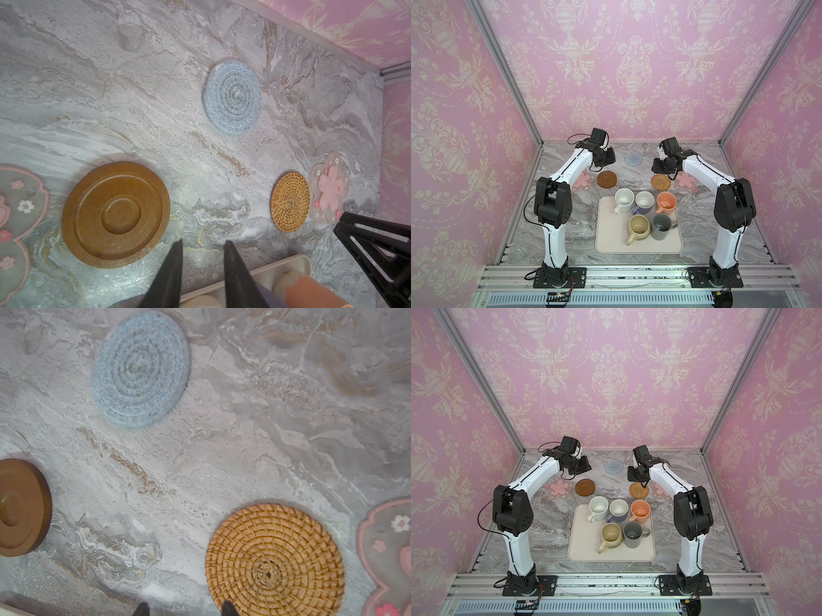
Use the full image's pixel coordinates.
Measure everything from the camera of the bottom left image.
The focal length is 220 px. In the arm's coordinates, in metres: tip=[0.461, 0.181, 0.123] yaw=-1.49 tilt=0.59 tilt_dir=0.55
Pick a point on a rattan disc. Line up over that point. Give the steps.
Rattan disc: pixel (274, 573)
Where the gripper would land: (214, 558)
Error right in the image ≈ 0.050 m
Error up in the image ≈ -0.008 m
Image right, in the arm's axes = (cos(yaw), sin(yaw)) = (cos(-1.49), sin(-1.49)) = (0.081, -0.997)
Image up, in the arm's axes = (-sin(yaw), cos(yaw)) = (0.997, 0.081)
Move = error right × image right + error up × image up = 0.050 × (0.081, -0.997) + (-0.008) × (0.997, 0.081) = (-0.004, -0.050) m
New position = tip + move = (0.461, 0.181) + (-0.004, -0.050) = (0.457, 0.131) m
Distance to move = √((-0.004)² + (-0.050)²) = 0.050 m
Lined up already (within 0.02 m)? 0.050 ≥ 0.02, so no
